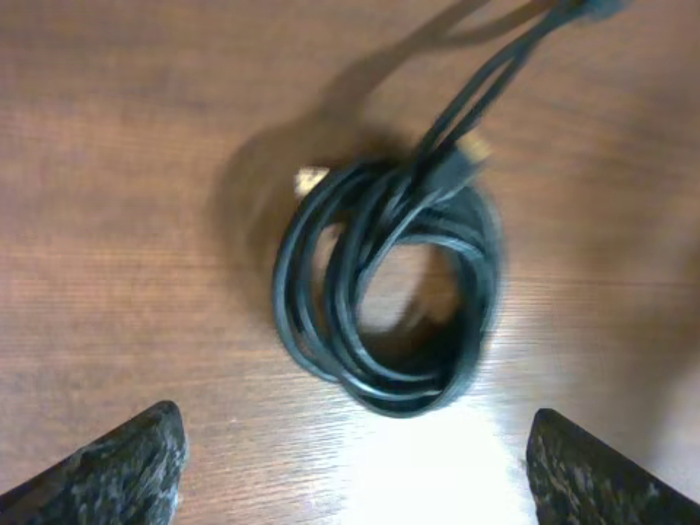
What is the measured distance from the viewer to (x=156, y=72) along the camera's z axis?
182mm

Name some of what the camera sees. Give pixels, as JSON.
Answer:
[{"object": "cables", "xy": [387, 285]}]

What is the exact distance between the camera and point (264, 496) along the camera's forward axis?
215mm

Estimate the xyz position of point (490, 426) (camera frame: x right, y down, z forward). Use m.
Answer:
(0.077, 0.090, 0.255)

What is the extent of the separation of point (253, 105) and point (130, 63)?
47 millimetres

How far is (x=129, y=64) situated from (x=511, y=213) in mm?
186

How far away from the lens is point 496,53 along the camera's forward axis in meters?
0.232

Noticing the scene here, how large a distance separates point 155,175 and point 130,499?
0.136 metres

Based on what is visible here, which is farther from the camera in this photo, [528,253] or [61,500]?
[528,253]

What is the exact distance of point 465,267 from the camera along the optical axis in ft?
0.734

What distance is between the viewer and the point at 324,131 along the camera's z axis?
0.677 ft

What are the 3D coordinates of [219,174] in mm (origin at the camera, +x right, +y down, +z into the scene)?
(-53, -36, 194)

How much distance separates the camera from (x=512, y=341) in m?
0.254

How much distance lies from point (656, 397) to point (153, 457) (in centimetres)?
32.5

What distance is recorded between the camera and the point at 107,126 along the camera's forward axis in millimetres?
178

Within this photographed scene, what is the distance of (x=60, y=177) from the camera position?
0.573ft

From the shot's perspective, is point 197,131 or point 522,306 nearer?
point 197,131

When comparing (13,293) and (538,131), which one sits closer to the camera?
(13,293)
